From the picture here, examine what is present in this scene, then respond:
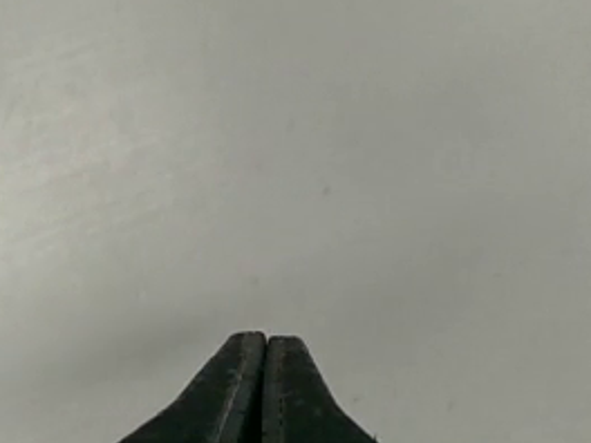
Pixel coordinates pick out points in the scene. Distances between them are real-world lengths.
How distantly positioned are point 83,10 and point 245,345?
187 millimetres

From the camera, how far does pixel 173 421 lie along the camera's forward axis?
0.101 metres

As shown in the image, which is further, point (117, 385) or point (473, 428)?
point (473, 428)

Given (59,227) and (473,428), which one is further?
(473,428)

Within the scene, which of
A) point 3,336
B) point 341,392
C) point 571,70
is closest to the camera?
point 3,336

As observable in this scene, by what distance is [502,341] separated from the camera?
31.2 cm

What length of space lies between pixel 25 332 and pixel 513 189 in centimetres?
17.5

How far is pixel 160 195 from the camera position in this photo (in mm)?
290

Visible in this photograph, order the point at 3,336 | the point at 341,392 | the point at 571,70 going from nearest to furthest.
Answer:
the point at 3,336
the point at 341,392
the point at 571,70

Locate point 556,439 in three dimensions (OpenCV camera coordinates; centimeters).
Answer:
(9.5, 8.0, 31.5)

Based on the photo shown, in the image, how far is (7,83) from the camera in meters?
0.282

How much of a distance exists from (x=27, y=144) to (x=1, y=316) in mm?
56

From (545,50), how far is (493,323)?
0.331ft

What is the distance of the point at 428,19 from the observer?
1.022 feet

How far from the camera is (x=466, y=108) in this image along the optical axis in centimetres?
31.3

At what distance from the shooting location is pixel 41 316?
0.923ft

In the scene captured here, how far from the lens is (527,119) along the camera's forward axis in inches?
12.50

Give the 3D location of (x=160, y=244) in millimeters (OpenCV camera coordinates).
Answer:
(-45, 8, 290)

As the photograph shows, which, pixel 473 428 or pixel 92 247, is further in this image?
pixel 473 428

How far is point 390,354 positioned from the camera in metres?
0.304

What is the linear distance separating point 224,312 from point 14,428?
0.077m

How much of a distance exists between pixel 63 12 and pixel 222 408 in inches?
8.42

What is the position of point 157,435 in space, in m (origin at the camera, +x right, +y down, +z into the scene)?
(-0.015, 0.024, 0.096)
